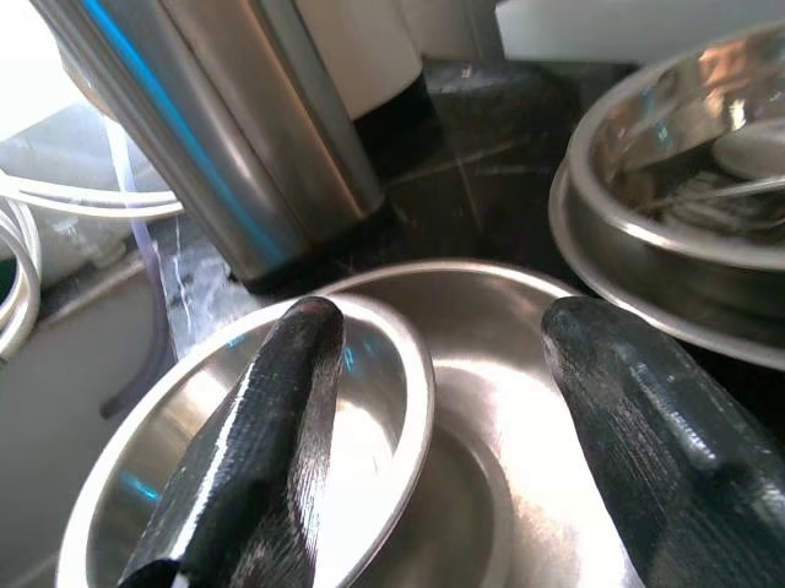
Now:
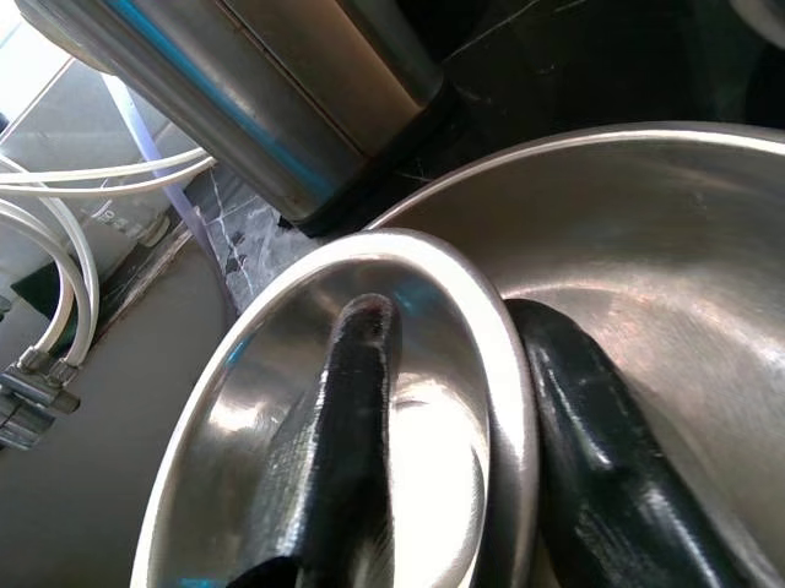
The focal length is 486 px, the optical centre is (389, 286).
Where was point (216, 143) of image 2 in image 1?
[194, 204]
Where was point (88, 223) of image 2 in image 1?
[47, 233]
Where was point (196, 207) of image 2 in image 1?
[155, 243]
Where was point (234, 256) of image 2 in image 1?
[181, 295]
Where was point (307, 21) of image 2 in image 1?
[289, 137]
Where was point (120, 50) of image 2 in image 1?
[140, 121]
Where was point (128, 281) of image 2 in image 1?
[68, 293]
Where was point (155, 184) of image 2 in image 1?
[124, 215]
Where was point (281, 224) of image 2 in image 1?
[229, 278]
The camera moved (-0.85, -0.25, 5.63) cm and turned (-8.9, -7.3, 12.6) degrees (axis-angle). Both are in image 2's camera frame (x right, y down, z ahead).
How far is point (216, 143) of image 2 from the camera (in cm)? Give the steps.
Same point in image 1: (194, 204)
Lens distortion: small
With the camera's turn undone = (194, 204) rotated by (8.9, 7.3, -12.6) degrees = (237, 168)
Disparity in y = 168 - 143 = 25 px
Pixels from centre = 168 - 286 = -118 px
Depth = (focal length × move down - pixels from centre × move ahead) / disparity = (486 × (-0.25) - (-118) × 5.63) / 25 = (-121.5 - (-664.34)) / 25 = 542.84 / 25 = 21.7 cm
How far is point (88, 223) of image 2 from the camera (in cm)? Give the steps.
Same point in image 1: (47, 233)
Lens distortion: small
With the camera's turn undone = (47, 233) rotated by (8.9, 7.3, -12.6) degrees = (116, 228)
Disparity in x = 116 - 88 = 28 px
Pixels from centre = 116 - 389 = -273 px
Depth = (focal length × move right - pixels from centre × move ahead) / disparity = (486 × (-0.85) - (-273) × 5.63) / 28 = (-413.1 - (-1536.99)) / 28 = 1123.89 / 28 = 40.1 cm
